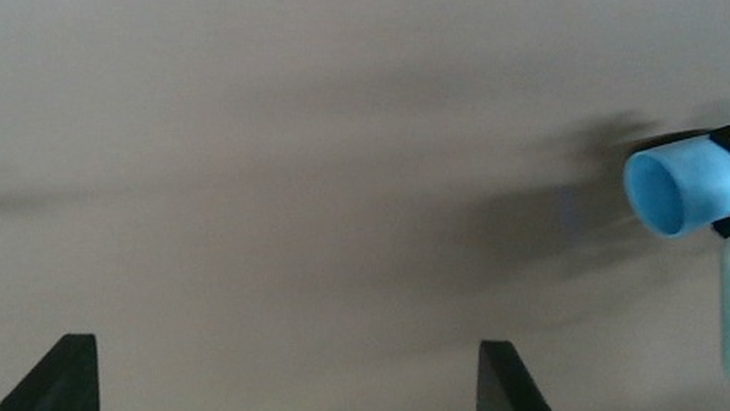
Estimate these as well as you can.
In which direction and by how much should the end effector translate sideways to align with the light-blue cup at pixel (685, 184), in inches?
Right: 11 in

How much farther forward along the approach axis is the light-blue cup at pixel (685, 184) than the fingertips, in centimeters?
34 cm

